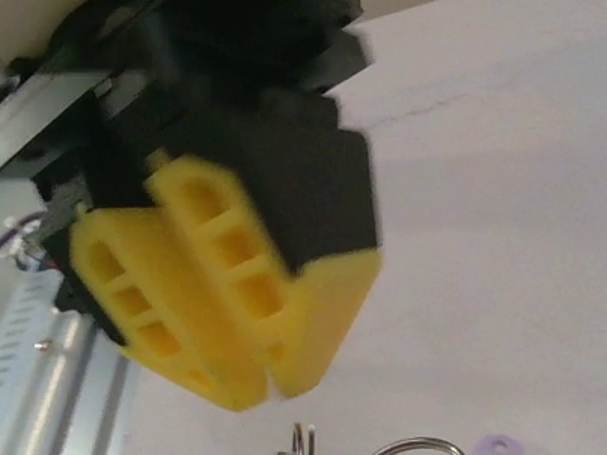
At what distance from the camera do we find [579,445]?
241mm

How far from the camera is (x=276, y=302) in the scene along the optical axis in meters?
0.128

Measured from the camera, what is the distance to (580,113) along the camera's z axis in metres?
0.410

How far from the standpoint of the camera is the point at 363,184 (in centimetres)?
14.7

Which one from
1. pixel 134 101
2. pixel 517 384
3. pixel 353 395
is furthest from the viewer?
pixel 353 395

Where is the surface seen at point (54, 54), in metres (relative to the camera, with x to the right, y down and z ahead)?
(-0.054, -0.037, 0.130)

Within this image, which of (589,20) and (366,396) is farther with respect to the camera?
(589,20)

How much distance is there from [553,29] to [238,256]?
470 millimetres

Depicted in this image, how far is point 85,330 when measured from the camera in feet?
1.275

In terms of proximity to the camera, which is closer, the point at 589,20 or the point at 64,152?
the point at 64,152

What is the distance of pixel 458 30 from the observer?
0.552 meters

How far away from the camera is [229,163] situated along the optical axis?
115mm

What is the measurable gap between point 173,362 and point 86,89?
67 millimetres

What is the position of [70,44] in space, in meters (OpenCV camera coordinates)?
(-0.049, -0.038, 0.127)

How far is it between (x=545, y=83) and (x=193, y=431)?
13.80 inches

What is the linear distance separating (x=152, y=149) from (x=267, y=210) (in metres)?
0.027

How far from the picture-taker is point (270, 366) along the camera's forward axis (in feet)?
0.435

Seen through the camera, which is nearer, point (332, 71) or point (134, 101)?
point (134, 101)

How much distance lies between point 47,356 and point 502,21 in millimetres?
464

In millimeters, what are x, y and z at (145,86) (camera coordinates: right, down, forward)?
(-31, -27, 117)

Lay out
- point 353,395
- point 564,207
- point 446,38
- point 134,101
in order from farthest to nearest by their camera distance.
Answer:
1. point 446,38
2. point 564,207
3. point 353,395
4. point 134,101

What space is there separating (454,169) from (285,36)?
0.941 ft

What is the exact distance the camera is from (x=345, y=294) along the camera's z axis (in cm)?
13.3
